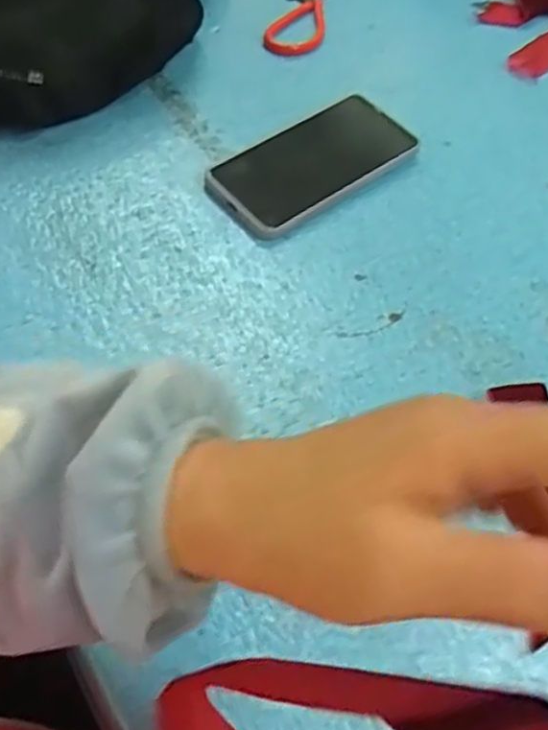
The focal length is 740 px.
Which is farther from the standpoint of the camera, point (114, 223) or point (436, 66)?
point (436, 66)

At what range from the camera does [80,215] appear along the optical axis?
51.2 cm

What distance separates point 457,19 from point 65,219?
1.439ft

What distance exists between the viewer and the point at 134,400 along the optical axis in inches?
9.17

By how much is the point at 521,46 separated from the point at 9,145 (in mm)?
474

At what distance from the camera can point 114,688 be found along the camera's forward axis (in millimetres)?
362

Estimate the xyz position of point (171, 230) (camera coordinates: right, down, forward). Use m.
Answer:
(-0.073, -0.096, 0.516)

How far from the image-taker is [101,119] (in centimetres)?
56.7

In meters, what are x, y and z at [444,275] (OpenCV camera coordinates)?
(0.120, -0.064, 0.529)

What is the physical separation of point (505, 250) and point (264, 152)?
0.192 metres

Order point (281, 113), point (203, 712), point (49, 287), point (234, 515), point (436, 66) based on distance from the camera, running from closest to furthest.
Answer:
point (234, 515), point (203, 712), point (49, 287), point (281, 113), point (436, 66)

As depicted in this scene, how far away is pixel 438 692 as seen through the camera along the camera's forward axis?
0.257m

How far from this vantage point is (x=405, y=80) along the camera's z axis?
626 millimetres

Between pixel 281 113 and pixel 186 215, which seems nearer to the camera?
pixel 186 215

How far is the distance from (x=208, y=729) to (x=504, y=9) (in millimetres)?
666

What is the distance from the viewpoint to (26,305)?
0.465m

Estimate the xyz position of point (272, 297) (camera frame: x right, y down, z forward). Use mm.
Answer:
(-2, -46, 496)

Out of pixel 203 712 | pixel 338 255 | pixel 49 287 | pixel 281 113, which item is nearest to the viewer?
pixel 203 712

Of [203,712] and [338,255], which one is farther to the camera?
[338,255]

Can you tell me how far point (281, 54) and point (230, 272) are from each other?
252mm

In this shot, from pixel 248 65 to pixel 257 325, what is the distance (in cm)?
27.1

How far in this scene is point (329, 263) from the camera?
1.702 ft

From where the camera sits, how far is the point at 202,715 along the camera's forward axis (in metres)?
0.359
